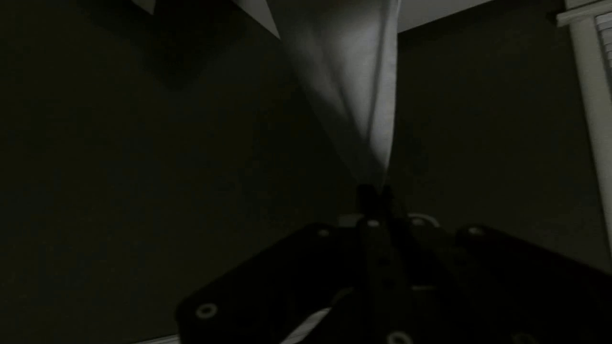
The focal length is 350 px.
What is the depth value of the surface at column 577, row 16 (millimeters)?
948 millimeters.

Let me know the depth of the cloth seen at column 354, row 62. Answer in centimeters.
18.9 centimeters.

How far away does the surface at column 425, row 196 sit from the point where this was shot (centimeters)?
106.6 centimeters.

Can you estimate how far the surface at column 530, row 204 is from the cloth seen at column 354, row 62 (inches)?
37.2 inches.

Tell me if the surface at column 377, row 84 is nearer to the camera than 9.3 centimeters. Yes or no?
No.

